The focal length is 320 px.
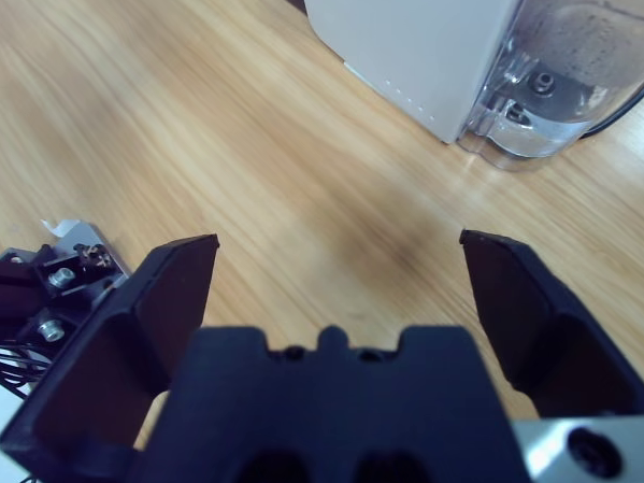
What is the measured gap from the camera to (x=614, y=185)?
23.6 centimetres

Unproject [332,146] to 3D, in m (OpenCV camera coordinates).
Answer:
(0.010, -0.082, 0.281)

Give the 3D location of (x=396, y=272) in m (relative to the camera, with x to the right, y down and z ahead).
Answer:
(0.058, 0.024, 0.248)

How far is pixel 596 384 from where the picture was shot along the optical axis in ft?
0.20

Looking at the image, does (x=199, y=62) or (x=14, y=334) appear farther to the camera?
(x=199, y=62)

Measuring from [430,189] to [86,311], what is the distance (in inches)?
11.80

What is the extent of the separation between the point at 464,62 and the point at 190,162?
9.29 inches

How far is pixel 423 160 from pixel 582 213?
0.13m

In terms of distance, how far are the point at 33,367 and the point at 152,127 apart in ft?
0.75

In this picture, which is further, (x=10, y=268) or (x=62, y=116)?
(x=62, y=116)

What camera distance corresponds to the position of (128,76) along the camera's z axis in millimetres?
336

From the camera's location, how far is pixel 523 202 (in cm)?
24.4

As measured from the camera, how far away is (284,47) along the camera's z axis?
0.31m

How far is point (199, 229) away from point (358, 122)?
16.8 centimetres

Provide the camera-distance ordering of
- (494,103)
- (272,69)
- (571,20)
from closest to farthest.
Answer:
1. (571,20)
2. (494,103)
3. (272,69)

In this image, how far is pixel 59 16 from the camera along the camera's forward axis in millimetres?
378

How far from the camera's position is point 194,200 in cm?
29.1

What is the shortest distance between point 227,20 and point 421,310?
33.8 centimetres

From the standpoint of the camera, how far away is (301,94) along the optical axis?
0.979 ft

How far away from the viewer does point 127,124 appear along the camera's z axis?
32.3 centimetres

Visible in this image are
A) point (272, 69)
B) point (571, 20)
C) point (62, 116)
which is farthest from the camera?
point (62, 116)

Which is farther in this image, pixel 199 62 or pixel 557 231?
pixel 199 62

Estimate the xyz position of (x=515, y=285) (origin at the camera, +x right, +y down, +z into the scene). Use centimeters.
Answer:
(5.3, 1.2, 8.5)
